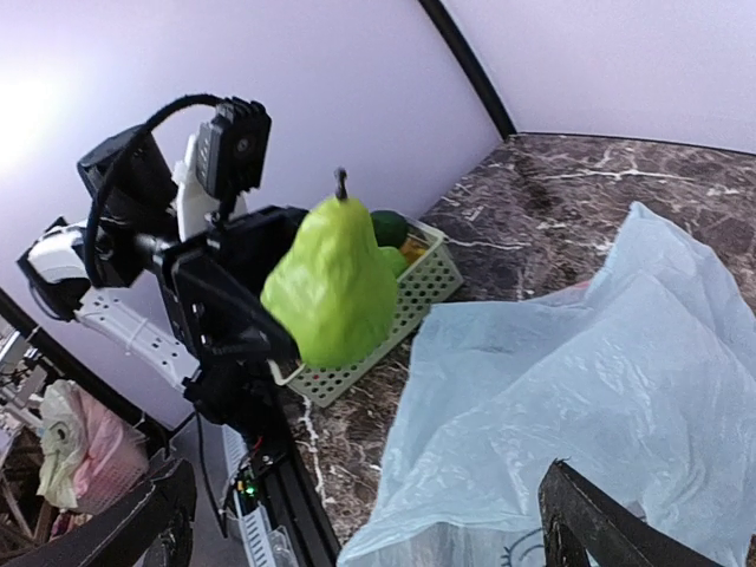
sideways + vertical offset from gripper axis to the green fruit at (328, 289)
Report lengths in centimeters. 1.9 cm left; 0.2 cm up
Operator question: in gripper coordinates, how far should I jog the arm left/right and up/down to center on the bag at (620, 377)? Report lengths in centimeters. 13.3 cm right; 3.6 cm down
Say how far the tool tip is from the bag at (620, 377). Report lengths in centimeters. about 16.0 cm
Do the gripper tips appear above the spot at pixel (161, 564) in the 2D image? yes
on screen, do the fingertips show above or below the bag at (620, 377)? below
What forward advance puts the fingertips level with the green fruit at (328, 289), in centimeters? about 11.0 cm
